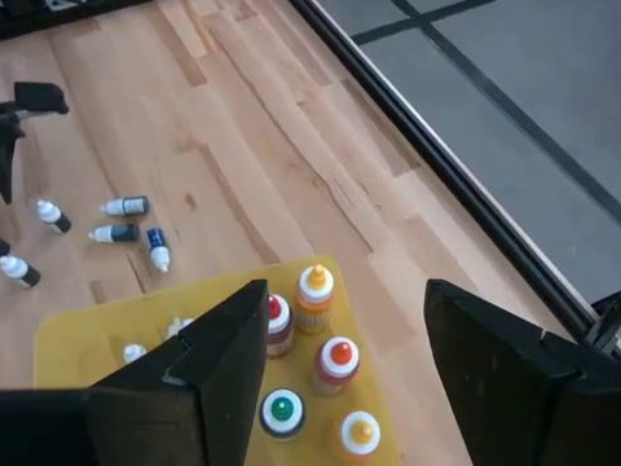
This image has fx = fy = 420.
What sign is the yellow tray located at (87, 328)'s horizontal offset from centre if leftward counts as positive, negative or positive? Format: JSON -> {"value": "positive"}
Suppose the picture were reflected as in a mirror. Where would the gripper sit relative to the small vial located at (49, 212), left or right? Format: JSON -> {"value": "left"}
